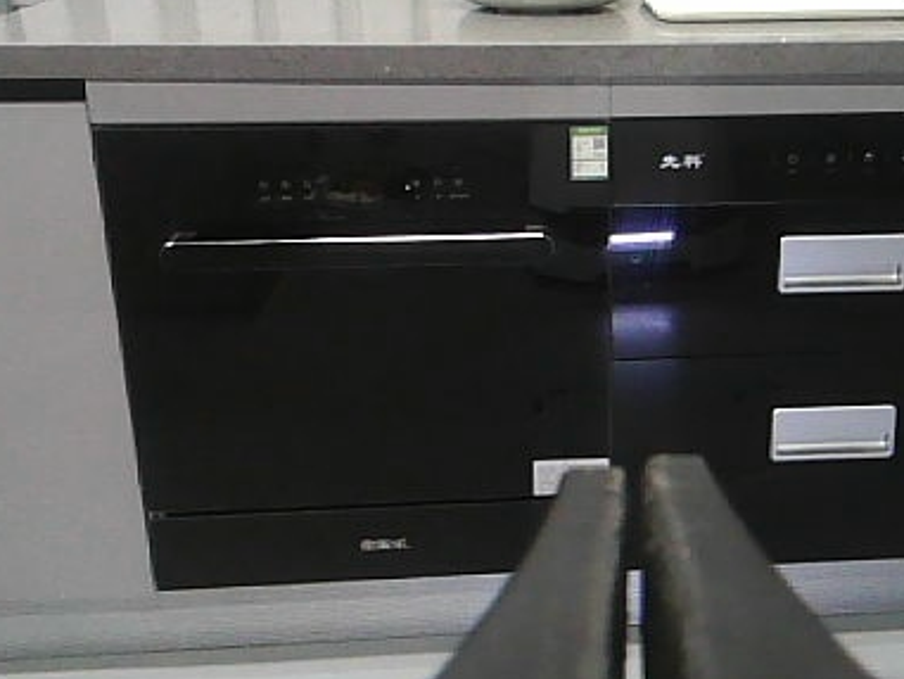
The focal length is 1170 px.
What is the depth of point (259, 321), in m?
1.431
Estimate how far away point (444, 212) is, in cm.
141.4
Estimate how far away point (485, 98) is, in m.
1.372
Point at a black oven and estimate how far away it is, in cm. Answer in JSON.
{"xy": [364, 316], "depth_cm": 144.2}
